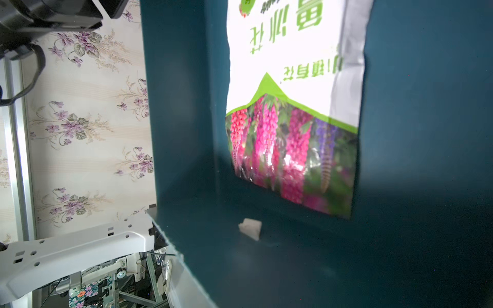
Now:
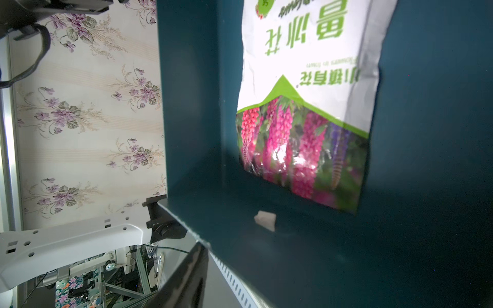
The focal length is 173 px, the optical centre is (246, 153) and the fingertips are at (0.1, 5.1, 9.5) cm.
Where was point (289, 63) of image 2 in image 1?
[272, 60]
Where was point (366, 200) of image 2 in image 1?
[359, 203]
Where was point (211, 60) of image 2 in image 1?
[200, 64]
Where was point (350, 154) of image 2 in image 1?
[338, 153]
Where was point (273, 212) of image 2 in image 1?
[259, 219]
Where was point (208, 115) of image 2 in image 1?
[199, 120]
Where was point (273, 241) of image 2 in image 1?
[256, 252]
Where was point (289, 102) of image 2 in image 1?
[274, 100]
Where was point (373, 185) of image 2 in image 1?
[366, 185]
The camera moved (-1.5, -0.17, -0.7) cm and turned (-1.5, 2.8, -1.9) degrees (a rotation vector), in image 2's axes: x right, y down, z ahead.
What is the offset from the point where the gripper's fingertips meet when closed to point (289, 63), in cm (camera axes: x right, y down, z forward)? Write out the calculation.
In image 1: (272, 60)
Lens distortion: small
Corrected for the turn = (272, 60) rotated by (1.5, -2.8, 1.9) degrees = (267, 56)
Parallax in x = 267 - 289 = -22 px
Pixels from centre = 267 - 246 = 21 px
Depth = (focal length * move right - pixels from centre * move ahead) / parallax = (173 * (-1.5) - 21 * (-0.7)) / (-22) = (-259.5 - (-14.7)) / (-22) = -244.8 / (-22) = 11.1 cm
Right of the camera ~ 2.7 cm
Down from the camera ~ -5.4 cm
Offset = (right, down, depth) - fingertips = (2.7, -5.4, 11.1) - (0.1, 5.1, 9.5) = (2.6, -10.5, 1.6) cm
Would closing now pinch that exact spot? no
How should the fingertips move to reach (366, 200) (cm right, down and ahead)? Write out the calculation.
In image 1: (359, 203)
Lens distortion: small
Corrected for the turn = (359, 203) rotated by (1.5, -2.8, 1.9) degrees = (345, 200)
Parallax in x = 345 - 366 = -21 px
Pixels from centre = 345 - 246 = 99 px
Depth = (focal length * move right - pixels from centre * move ahead) / parallax = (173 * (-1.5) - 99 * (-0.7)) / (-21) = (-259.5 - (-69.3)) / (-21) = -190.2 / (-21) = 9.1 cm
Right of the camera ~ 6.3 cm
Down from the camera ~ 2.3 cm
Offset = (right, down, depth) - fingertips = (6.3, 2.3, 9.1) - (0.1, 5.1, 9.5) = (6.2, -2.8, -0.4) cm
Would closing now pinch that exact spot? no
